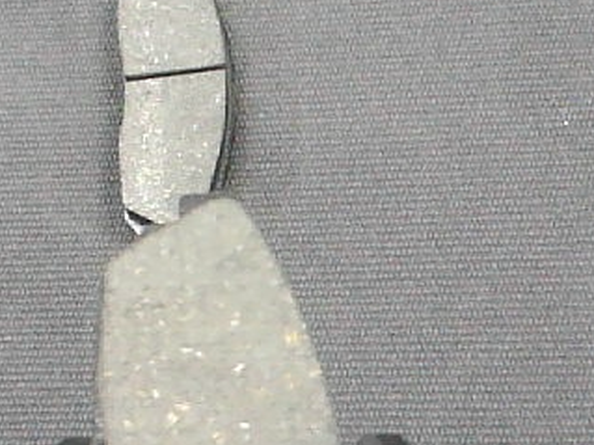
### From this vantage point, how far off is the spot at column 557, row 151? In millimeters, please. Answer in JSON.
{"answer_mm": 297}

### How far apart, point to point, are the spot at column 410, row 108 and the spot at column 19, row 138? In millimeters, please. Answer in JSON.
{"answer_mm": 128}

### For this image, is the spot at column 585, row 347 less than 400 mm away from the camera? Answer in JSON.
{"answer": true}

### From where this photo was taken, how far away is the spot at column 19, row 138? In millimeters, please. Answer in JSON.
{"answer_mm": 301}

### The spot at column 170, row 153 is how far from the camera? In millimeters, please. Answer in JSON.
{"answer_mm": 284}

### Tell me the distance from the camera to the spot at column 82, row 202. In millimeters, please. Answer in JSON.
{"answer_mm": 294}

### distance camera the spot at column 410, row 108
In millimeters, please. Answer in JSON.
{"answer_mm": 302}

